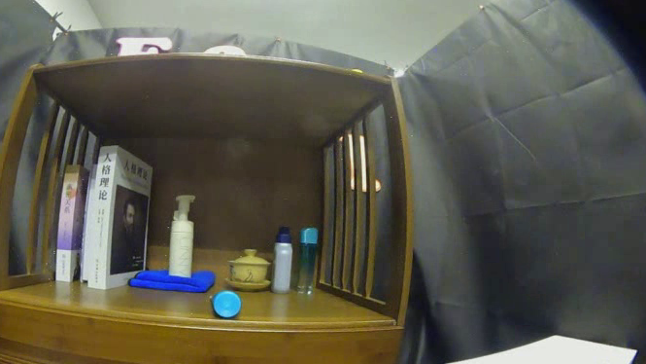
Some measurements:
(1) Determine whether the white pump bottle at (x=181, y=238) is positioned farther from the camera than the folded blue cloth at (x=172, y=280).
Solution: Yes
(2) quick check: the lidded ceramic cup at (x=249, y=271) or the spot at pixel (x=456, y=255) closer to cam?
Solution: lidded ceramic cup at (x=249, y=271)
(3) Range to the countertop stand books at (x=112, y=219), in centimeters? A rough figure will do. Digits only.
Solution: 42
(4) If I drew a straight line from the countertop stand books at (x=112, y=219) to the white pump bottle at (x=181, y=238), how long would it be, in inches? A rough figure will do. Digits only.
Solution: 6
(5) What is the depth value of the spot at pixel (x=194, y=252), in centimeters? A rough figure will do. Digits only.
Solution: 64
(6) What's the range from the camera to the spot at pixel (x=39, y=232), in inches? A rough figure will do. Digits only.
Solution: 14
